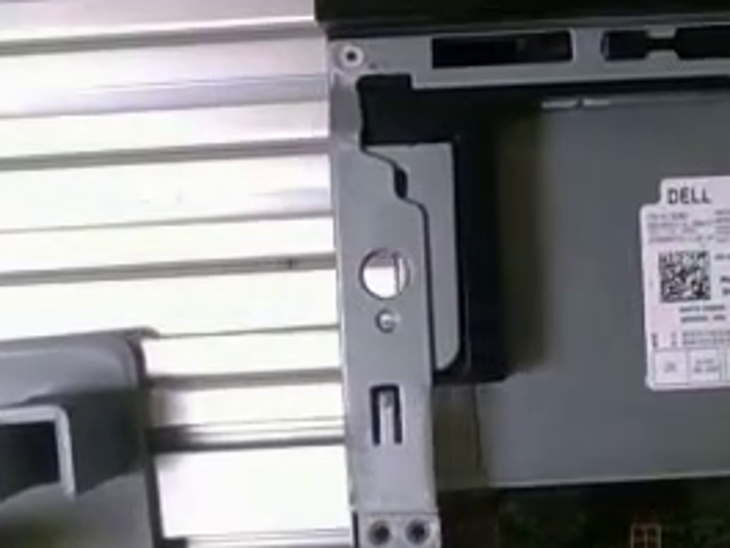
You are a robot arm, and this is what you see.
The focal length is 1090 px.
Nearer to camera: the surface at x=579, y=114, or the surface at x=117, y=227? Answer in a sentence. Looking at the surface at x=579, y=114 and the surface at x=117, y=227, the camera sits closer to the surface at x=579, y=114.
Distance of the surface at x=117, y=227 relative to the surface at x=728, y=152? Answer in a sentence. The estimated distance from the surface at x=117, y=227 to the surface at x=728, y=152 is 233 mm.
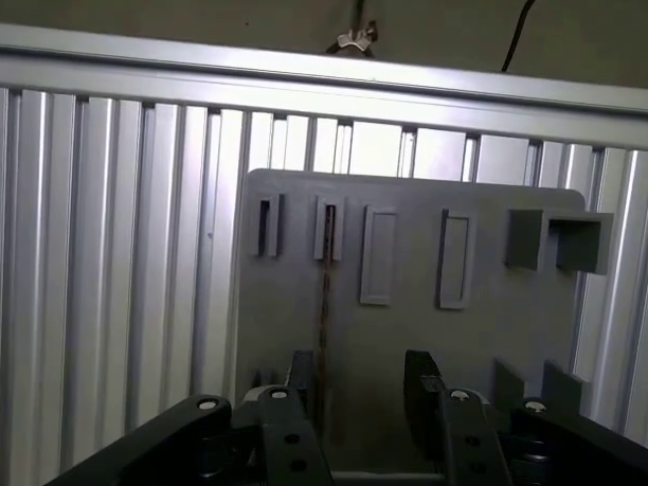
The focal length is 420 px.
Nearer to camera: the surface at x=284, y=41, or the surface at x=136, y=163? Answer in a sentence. Looking at the surface at x=284, y=41 and the surface at x=136, y=163, the camera sits closer to the surface at x=136, y=163.
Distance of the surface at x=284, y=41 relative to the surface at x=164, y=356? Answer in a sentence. The estimated distance from the surface at x=284, y=41 to the surface at x=164, y=356 is 893 mm.
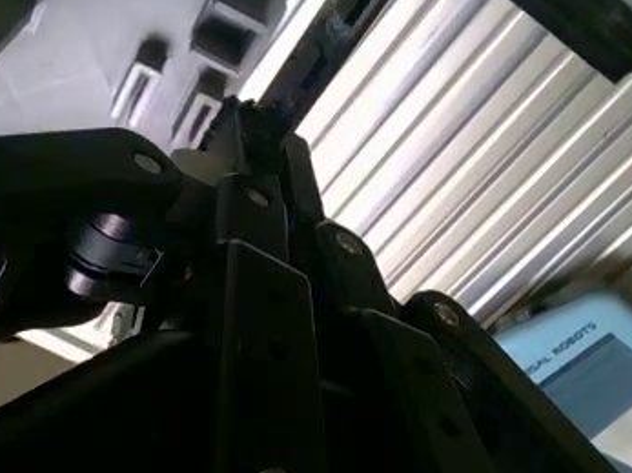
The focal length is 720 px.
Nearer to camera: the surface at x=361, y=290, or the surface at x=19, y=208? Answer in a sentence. Looking at the surface at x=361, y=290 and the surface at x=19, y=208, the camera sits closer to the surface at x=19, y=208.
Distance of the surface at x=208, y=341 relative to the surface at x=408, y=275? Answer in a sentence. The estimated distance from the surface at x=208, y=341 to the surface at x=408, y=275 is 394 mm.
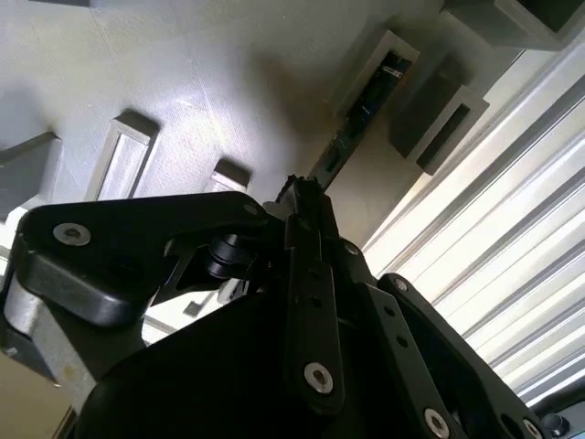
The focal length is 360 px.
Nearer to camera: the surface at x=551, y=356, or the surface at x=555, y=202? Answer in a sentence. Looking at the surface at x=551, y=356 and the surface at x=555, y=202, the camera sits closer to the surface at x=555, y=202.
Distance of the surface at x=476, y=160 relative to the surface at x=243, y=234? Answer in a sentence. The estimated distance from the surface at x=476, y=160 to the surface at x=243, y=234 is 138 mm.
